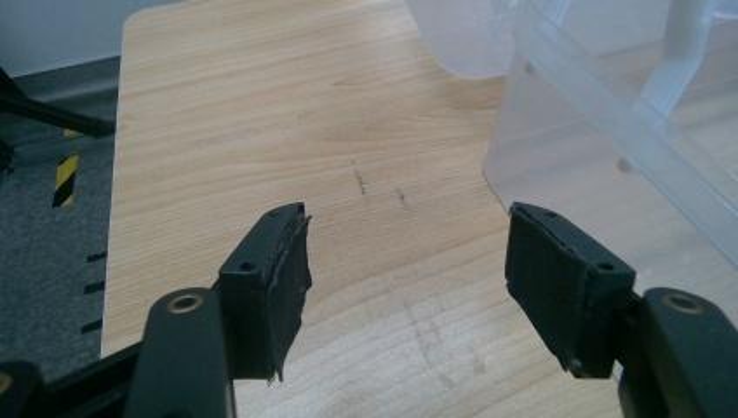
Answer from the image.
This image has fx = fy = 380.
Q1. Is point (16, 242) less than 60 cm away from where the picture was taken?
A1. no

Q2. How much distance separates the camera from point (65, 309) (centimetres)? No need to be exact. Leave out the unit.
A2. 80

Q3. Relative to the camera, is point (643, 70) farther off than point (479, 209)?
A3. no

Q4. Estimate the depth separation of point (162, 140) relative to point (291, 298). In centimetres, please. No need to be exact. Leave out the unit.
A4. 17

